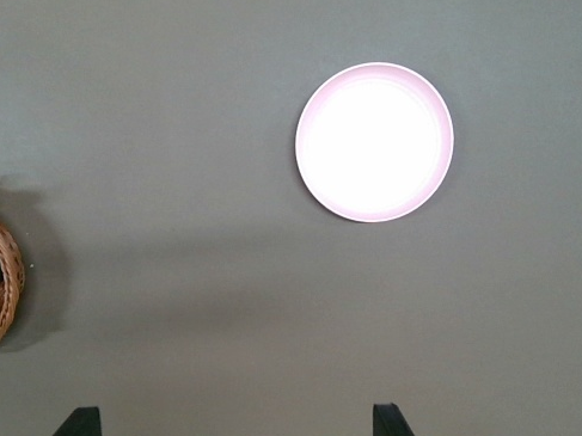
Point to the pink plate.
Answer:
(373, 140)

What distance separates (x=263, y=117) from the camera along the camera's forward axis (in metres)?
0.610

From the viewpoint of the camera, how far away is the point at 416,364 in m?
0.654

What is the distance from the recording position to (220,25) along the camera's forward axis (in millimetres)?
595

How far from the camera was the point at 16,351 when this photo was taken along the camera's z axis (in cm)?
65.7

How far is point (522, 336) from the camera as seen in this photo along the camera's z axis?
25.48 inches

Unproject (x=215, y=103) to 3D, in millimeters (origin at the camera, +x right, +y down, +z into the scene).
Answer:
(-99, -149, 608)

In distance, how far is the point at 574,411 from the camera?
662 millimetres

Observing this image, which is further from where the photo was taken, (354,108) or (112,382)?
(112,382)

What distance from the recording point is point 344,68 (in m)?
0.601

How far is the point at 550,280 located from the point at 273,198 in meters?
0.391

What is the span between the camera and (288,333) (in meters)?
0.649

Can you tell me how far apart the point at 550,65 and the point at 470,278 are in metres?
0.287

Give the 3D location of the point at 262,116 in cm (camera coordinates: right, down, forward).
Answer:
(-3.8, -13.2, 60.9)

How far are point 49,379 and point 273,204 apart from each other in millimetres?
428

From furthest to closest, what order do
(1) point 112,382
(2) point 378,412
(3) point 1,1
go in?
(1) point 112,382
(3) point 1,1
(2) point 378,412

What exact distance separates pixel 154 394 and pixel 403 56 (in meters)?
0.582
